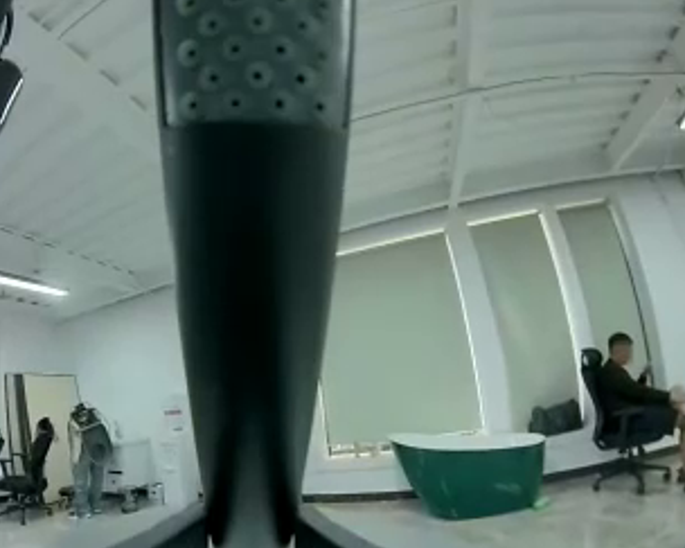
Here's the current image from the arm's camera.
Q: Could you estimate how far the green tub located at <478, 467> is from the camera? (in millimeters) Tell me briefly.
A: The green tub located at <478, 467> lies at roughly 2462 millimeters from the camera.
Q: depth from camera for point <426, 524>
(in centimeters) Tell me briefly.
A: Point <426, 524> has a depth from the camera of 242.1 centimeters.
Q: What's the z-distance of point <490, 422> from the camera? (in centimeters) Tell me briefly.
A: Point <490, 422> sits 326.9 centimeters from the camera.
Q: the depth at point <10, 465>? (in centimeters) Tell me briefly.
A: The estimated depth of point <10, 465> from the camera is 247.0 centimeters.
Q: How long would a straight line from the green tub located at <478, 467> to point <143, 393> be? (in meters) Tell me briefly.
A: The green tub located at <478, 467> and point <143, 393> sit about 4.041 meters from each other.
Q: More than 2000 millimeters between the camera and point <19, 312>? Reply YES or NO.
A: YES
